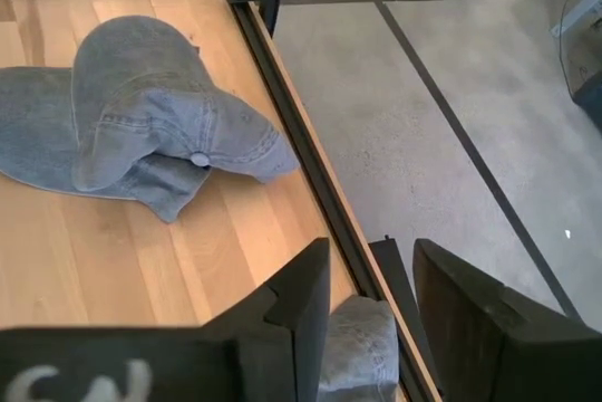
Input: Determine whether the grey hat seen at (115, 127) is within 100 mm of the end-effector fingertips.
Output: no
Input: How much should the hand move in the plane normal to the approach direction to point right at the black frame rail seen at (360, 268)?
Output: 16 mm right, 156 mm down
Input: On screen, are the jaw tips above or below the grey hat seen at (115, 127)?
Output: below
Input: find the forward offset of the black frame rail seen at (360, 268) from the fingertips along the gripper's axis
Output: 253 mm
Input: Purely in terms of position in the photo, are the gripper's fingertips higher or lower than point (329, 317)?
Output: higher
